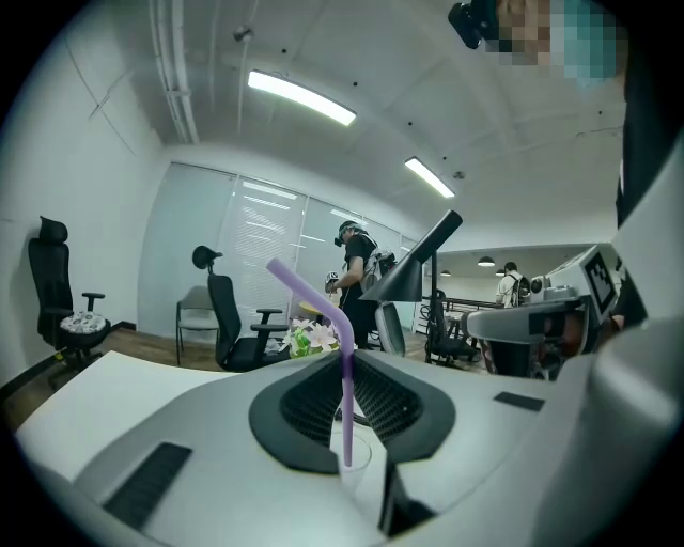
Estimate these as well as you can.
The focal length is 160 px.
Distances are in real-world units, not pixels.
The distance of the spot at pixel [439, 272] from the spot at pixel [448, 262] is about 0.46m.
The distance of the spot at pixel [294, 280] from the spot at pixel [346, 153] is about 3.57m.
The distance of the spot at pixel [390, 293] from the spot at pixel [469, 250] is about 3.95m.
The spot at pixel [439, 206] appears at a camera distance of 3.93m.
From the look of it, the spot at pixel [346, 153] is 2.77m from the camera.
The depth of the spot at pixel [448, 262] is 4.63m.
